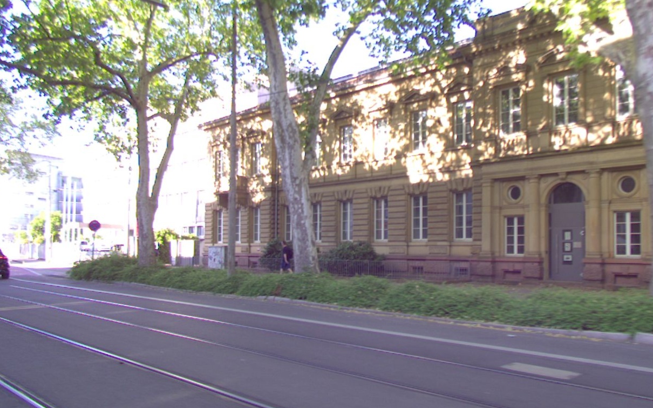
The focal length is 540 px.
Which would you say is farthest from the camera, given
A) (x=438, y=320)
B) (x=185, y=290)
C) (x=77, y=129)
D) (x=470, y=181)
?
(x=77, y=129)

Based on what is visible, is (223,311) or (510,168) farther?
(510,168)

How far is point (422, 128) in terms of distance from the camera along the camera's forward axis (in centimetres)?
2703

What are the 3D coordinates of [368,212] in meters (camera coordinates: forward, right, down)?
(28.82, 2.28, 0.47)

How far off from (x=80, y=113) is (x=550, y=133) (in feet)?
74.2

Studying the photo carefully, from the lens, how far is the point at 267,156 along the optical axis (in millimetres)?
34767

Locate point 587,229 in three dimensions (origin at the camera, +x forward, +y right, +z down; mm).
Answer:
(20032, 9941, 920)

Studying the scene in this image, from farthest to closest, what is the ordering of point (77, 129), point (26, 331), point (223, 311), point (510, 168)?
1. point (77, 129)
2. point (510, 168)
3. point (223, 311)
4. point (26, 331)

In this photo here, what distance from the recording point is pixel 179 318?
37.2ft

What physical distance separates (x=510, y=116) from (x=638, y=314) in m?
15.2

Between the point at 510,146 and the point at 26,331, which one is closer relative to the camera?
the point at 26,331

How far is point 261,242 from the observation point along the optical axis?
1360 inches

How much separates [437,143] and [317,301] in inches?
546

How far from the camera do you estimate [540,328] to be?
984 centimetres

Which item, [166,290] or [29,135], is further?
[29,135]

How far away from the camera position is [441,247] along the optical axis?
25.3m

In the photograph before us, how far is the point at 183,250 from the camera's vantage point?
1664 inches

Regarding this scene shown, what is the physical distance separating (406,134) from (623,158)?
10.7 m

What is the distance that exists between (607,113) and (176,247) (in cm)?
3276

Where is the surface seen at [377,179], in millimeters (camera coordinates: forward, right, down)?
(28369, 2732, -1242)

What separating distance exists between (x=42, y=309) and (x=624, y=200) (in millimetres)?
18825

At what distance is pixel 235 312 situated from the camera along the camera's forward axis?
12.6m

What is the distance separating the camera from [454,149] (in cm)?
2515
